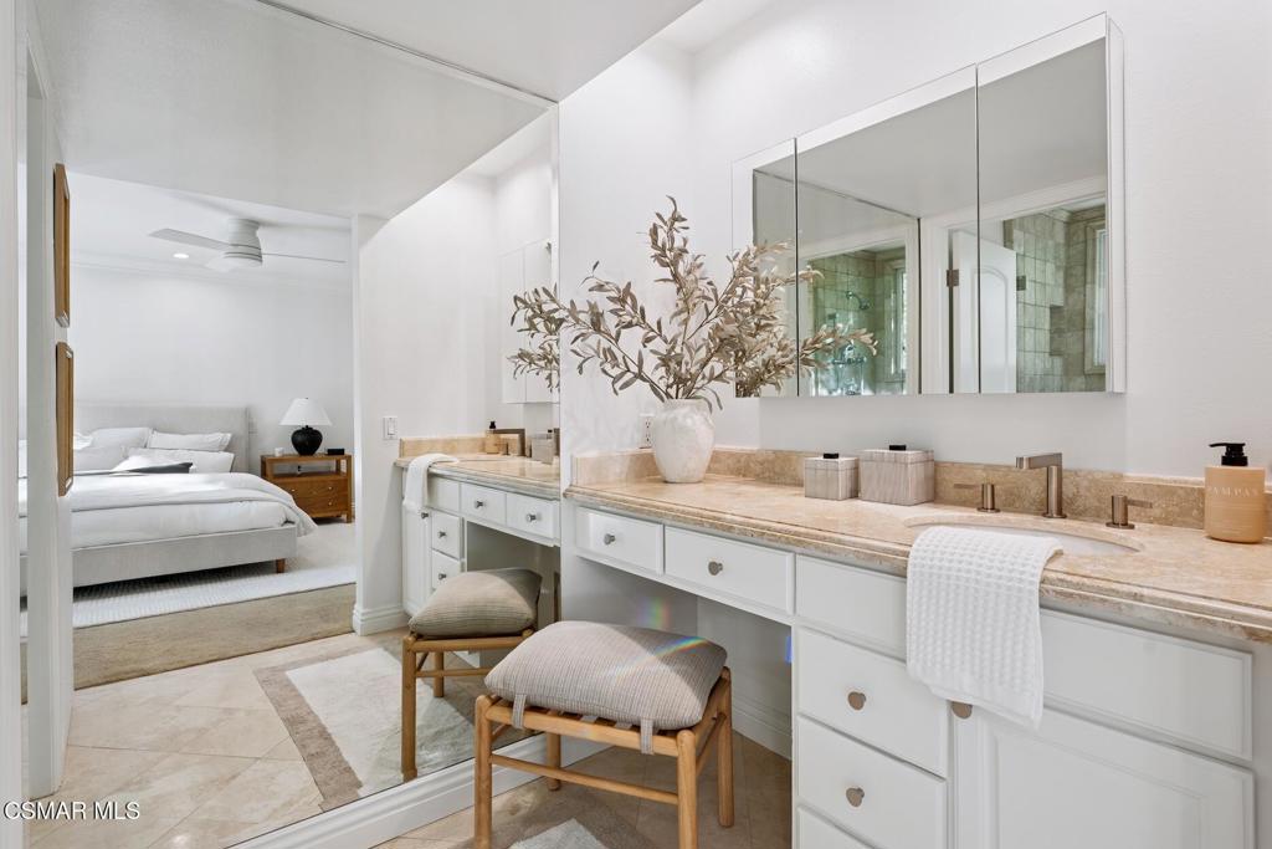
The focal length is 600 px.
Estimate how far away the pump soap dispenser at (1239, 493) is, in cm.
109.2
